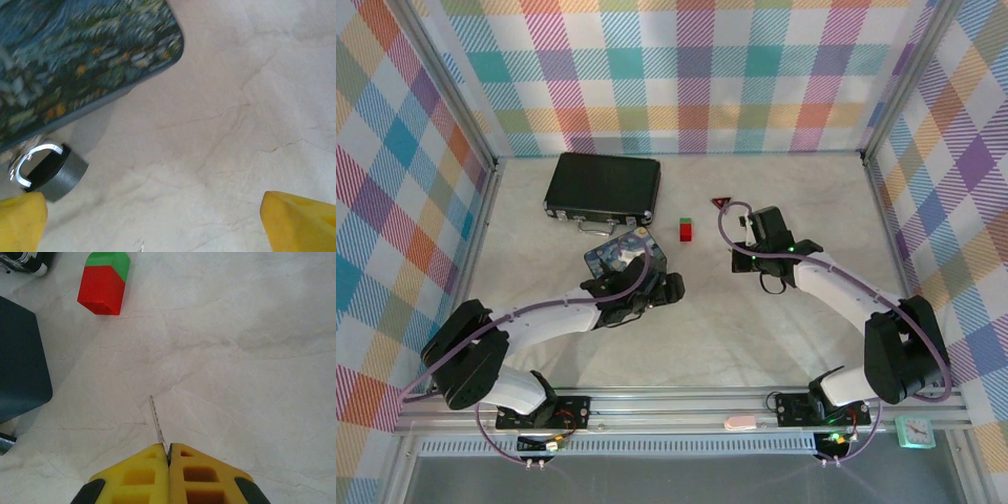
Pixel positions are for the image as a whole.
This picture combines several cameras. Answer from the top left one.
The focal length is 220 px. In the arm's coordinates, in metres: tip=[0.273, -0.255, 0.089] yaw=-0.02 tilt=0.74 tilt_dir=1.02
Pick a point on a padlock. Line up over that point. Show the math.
Padlock: at (49, 167)
Spot straight below the gripper: (109, 186)
Error right in the picture ~ -0.040 m
Error up in the picture ~ 0.014 m
Picture right, in the arm's axes = (cos(yaw), sin(yaw)) = (cos(-0.02), sin(-0.02)) = (1.000, -0.020)
Picture up, in the arm's axes = (-sin(yaw), cos(yaw)) = (0.020, 1.000)
Move = error right * picture right + error up * picture up = -0.040 * (1.000, -0.020) + 0.014 * (0.020, 1.000) = (-0.040, 0.015) m
New position = tip + move = (0.273, -0.255) + (-0.040, 0.015) = (0.233, -0.240) m
Distance to move = sqrt((-0.040)**2 + 0.015**2) = 0.043 m
Already lined up (within 0.02 m)? 0.043 >= 0.02, so no
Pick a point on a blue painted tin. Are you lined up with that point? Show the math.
Blue painted tin: at (69, 63)
Spot straight below the gripper: (109, 186)
Error right in the picture ~ -0.036 m
Error up in the picture ~ 0.054 m
Picture right, in the arm's axes = (cos(yaw), sin(yaw)) = (cos(-0.02), sin(-0.02)) = (1.000, -0.020)
Picture up, in the arm's axes = (-sin(yaw), cos(yaw)) = (0.020, 1.000)
Move = error right * picture right + error up * picture up = -0.036 * (1.000, -0.020) + 0.054 * (0.020, 1.000) = (-0.035, 0.055) m
New position = tip + move = (0.273, -0.255) + (-0.035, 0.055) = (0.238, -0.200) m
Distance to move = sqrt((-0.035)**2 + 0.055**2) = 0.065 m
Lined up (within 0.02 m)? 0.065 >= 0.02, so no
